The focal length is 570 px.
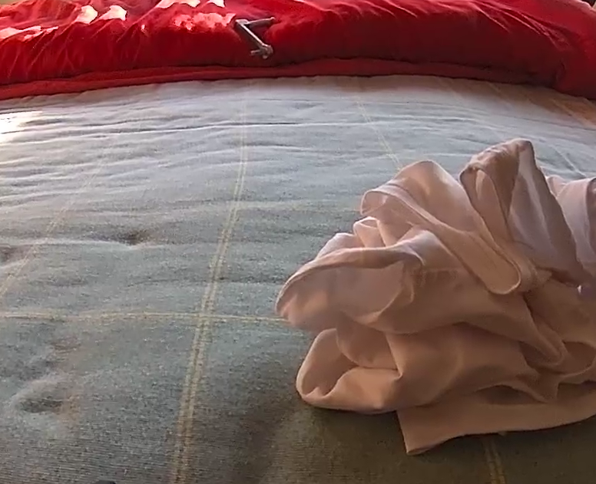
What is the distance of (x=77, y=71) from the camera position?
0.927m

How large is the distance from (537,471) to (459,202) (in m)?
0.148

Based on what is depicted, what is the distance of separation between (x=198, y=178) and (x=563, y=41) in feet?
2.575

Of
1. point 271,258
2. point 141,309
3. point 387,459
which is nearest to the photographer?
point 387,459

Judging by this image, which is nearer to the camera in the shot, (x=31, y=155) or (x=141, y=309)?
(x=141, y=309)

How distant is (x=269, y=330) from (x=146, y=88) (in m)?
0.668

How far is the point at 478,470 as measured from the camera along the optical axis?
0.256m

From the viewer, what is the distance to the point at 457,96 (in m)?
0.857

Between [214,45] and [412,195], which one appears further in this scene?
[214,45]

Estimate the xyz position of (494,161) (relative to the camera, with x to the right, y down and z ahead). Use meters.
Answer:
(0.095, -0.042, 0.270)

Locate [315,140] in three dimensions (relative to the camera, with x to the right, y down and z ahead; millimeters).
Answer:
(19, -117, 649)

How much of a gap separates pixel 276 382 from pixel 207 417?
0.044 m

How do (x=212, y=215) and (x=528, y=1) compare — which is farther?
(x=528, y=1)

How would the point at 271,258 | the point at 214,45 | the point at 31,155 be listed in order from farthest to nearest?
the point at 214,45 → the point at 31,155 → the point at 271,258

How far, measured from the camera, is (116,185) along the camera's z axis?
0.549 metres

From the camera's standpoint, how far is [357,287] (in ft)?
0.919

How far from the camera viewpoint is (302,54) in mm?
941

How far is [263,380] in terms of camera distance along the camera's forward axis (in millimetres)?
305

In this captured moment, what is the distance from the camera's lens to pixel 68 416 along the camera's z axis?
27.8cm

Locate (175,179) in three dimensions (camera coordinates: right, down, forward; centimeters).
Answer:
(-11.8, -6.4, 54.9)

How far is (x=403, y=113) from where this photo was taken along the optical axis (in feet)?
2.462

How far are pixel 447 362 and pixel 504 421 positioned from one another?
45 millimetres

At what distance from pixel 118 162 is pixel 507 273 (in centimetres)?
45.6
